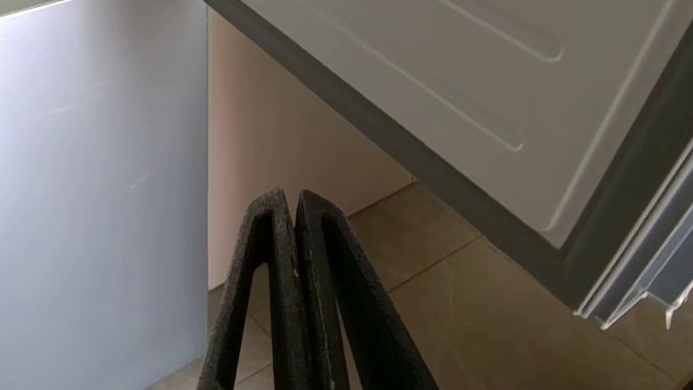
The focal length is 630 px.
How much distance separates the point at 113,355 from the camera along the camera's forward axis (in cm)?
97.5

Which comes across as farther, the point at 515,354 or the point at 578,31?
the point at 515,354

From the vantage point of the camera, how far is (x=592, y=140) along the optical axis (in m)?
0.338

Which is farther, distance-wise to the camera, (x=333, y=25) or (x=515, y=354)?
(x=515, y=354)

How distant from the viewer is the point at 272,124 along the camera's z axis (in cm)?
104.9

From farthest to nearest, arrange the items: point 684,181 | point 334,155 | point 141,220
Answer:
1. point 334,155
2. point 141,220
3. point 684,181

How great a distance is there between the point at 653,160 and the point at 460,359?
104.5 centimetres

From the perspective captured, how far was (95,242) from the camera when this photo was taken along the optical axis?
31.95 inches

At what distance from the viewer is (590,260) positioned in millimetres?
362

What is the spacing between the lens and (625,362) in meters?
1.372

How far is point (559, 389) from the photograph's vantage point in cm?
129.3

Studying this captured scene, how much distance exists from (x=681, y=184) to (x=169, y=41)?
56.7cm

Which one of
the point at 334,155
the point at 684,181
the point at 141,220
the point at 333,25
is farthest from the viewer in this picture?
the point at 334,155

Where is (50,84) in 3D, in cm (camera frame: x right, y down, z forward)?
(-31.4, -11.8, 64.2)

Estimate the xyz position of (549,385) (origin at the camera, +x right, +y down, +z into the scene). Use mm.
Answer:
(382, 369, 1296)

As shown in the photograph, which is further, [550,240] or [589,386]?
[589,386]

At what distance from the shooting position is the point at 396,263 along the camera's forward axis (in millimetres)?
1445

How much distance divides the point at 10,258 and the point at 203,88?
32.1 centimetres

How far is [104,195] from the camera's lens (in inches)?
30.70

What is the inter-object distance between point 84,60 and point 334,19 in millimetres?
332

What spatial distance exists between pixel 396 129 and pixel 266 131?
24.69 inches

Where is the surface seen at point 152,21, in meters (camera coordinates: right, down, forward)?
(-0.216, -0.193, 0.692)

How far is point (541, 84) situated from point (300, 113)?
0.761 meters
